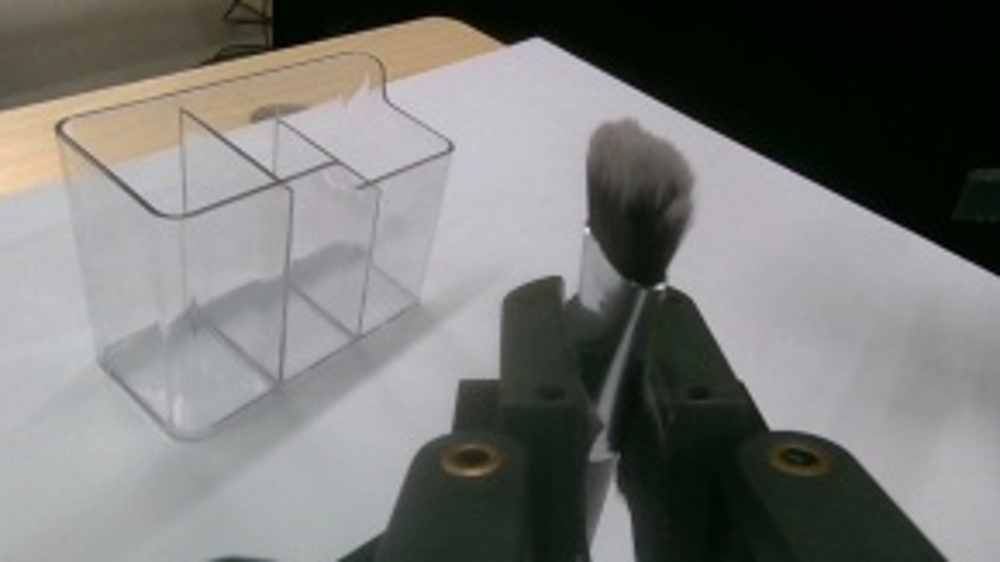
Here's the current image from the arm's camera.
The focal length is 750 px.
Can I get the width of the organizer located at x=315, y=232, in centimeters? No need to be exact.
roughly 13cm
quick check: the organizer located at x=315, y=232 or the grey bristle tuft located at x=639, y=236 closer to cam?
The grey bristle tuft, it seems.
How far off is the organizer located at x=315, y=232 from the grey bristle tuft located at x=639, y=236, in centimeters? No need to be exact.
Somewhere around 19cm.
